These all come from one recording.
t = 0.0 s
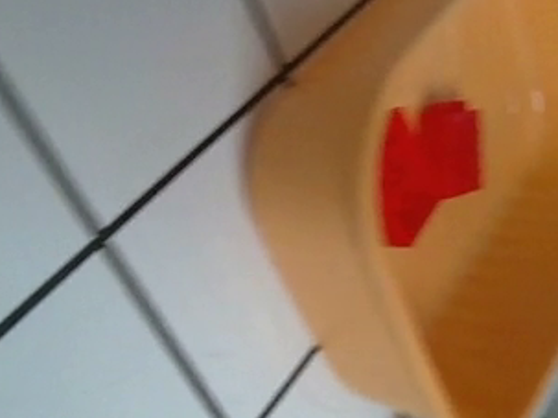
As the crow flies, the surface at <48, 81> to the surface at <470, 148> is 20.5cm.
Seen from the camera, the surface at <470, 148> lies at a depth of 34.2cm.
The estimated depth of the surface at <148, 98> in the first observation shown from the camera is 23.3cm.
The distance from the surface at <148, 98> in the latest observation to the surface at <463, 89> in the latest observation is 18.9cm.
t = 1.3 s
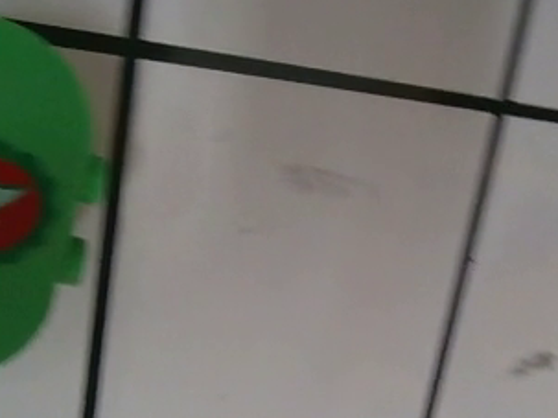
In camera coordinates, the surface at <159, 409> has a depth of 17.9cm.
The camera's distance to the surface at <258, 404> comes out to 19.0cm.
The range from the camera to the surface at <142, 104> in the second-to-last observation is 23.2cm.
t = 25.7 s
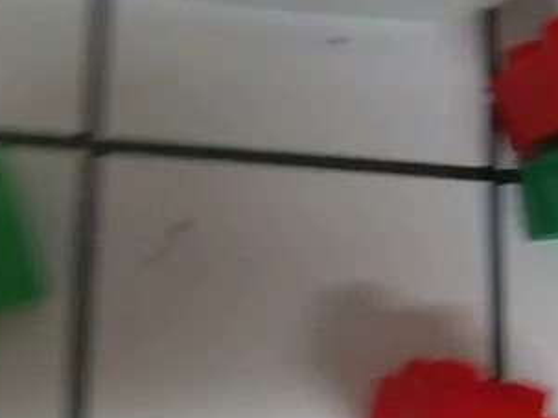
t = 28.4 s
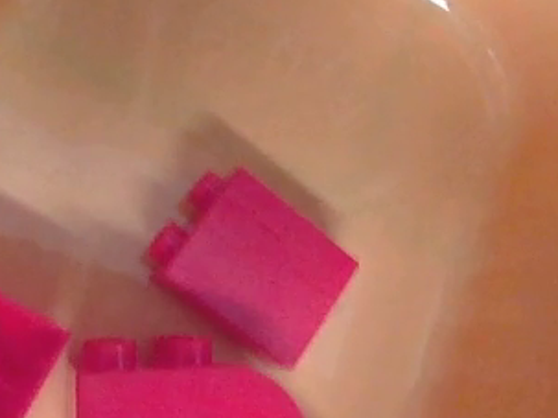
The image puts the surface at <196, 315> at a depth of 17.8cm.
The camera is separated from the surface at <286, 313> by 17.0cm.
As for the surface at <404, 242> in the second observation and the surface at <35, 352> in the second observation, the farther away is the surface at <404, 242> in the second observation.
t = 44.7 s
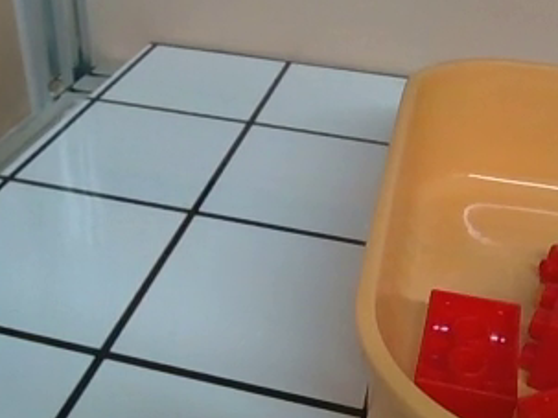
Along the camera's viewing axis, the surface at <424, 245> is 32.7cm out.
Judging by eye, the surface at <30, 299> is 29.1cm from the camera.
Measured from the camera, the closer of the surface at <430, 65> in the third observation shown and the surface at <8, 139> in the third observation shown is the surface at <8, 139> in the third observation shown.
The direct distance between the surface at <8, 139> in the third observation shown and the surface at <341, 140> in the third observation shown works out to 7.7cm.
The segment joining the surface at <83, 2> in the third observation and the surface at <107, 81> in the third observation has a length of 2.0cm.
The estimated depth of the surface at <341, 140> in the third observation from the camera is 17.8cm.
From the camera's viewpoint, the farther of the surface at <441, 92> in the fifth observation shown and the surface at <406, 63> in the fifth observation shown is the surface at <406, 63> in the fifth observation shown.
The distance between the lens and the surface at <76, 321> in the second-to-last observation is 16.9cm.
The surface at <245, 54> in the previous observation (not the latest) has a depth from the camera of 19.2cm.
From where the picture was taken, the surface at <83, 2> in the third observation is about 17.0cm away.
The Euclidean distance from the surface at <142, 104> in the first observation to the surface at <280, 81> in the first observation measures 6.5cm.
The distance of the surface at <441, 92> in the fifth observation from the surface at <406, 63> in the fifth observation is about 15.9cm.
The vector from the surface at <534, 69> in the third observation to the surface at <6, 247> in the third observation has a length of 12.5cm.
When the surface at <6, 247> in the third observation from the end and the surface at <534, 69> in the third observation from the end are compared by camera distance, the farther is the surface at <534, 69> in the third observation from the end.
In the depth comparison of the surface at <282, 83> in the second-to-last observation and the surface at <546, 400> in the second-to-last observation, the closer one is the surface at <546, 400> in the second-to-last observation.
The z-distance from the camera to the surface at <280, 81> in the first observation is 27.7cm.
